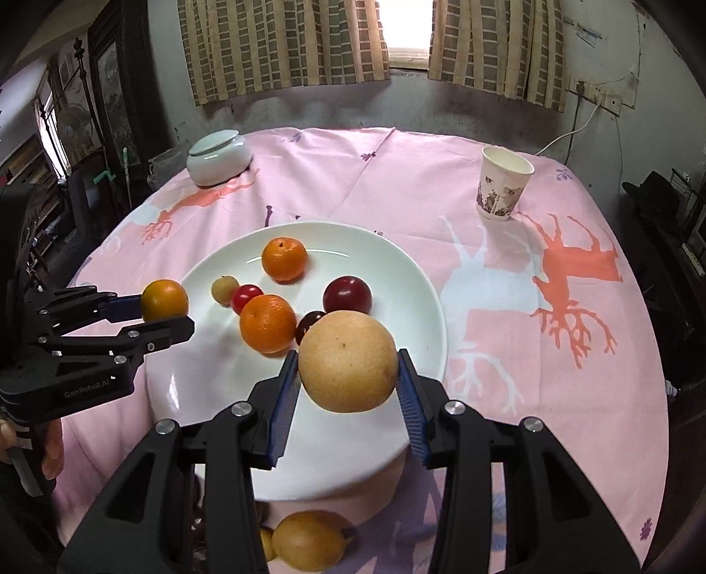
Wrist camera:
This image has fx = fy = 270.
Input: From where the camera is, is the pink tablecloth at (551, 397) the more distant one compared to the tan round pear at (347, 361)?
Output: yep
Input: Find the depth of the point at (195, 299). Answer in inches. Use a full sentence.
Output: By my estimate, the point at (195, 299) is 9.7 inches from the camera.
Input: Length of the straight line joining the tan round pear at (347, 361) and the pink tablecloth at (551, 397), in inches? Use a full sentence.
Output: A string stretched from the tan round pear at (347, 361) to the pink tablecloth at (551, 397) would measure 7.2 inches.
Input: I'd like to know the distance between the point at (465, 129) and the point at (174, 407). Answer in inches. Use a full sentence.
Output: As the crow flies, the point at (465, 129) to the point at (174, 407) is 43.8 inches.
